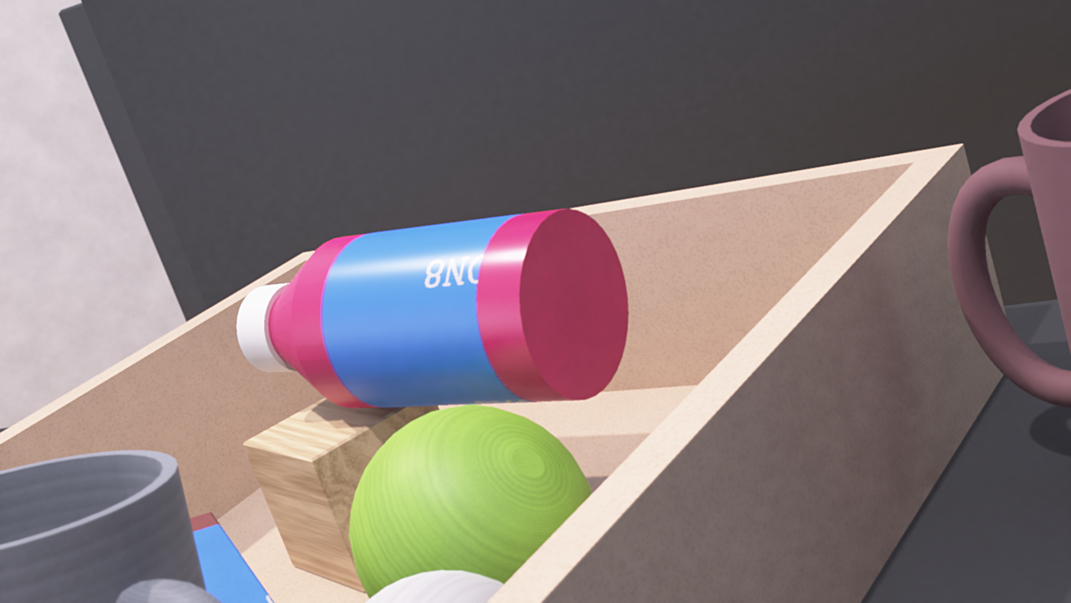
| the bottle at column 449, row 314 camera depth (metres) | 0.43 |
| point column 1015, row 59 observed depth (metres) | 0.78 |
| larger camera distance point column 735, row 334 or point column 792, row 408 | point column 735, row 334 |
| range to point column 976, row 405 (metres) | 0.46 |
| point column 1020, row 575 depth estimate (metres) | 0.37 |
